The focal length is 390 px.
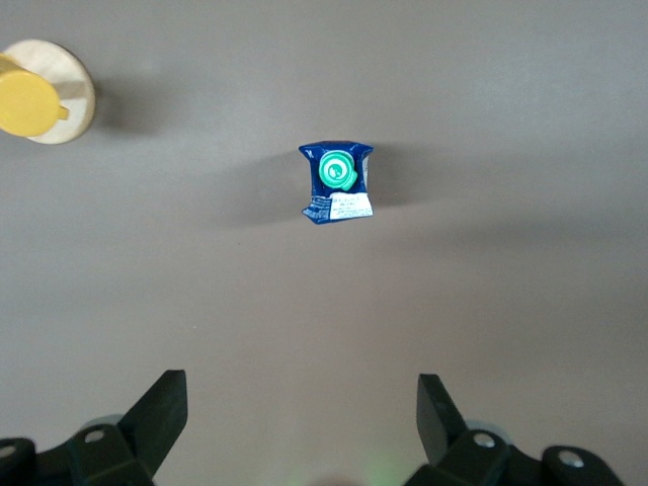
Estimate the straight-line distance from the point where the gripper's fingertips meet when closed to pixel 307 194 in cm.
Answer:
41.2

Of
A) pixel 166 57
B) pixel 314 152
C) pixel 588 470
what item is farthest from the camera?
pixel 166 57

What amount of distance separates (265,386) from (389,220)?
0.330 meters

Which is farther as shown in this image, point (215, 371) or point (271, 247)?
point (215, 371)

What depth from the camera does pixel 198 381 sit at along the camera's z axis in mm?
632

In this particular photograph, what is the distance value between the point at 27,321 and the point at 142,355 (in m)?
0.185

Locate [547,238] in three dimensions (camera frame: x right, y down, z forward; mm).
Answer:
(314, -13, 557)

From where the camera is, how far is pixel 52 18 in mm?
504

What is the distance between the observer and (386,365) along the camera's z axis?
615mm

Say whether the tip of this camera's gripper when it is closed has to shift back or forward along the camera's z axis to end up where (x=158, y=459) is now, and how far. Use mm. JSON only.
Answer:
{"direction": "back", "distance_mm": 37}

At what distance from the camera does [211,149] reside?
540 mm

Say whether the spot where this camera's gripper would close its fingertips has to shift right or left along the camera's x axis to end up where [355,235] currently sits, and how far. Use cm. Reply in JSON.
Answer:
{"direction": "right", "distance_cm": 5.1}

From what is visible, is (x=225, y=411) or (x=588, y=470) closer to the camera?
(x=588, y=470)

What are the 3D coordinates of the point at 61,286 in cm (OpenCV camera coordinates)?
(-40.8, 5.9, 59.7)

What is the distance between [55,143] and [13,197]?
0.116m

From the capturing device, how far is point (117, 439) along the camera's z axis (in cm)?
10.3

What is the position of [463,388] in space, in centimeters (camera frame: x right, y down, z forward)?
(21.6, 22.4, 62.1)

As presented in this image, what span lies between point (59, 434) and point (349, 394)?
1.645 ft

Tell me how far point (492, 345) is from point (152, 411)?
1.902 feet

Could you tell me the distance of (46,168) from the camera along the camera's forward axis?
553 millimetres

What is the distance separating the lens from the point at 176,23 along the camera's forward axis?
19.74 inches

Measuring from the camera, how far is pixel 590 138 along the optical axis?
0.521 meters

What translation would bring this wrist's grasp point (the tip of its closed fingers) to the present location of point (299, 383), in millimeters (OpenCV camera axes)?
(-34, 155, 463)

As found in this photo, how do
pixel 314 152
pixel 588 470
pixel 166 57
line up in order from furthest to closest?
pixel 166 57
pixel 314 152
pixel 588 470

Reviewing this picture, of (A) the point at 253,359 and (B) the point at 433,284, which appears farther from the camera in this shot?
(A) the point at 253,359

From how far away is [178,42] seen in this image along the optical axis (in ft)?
1.662

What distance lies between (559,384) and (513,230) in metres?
0.268
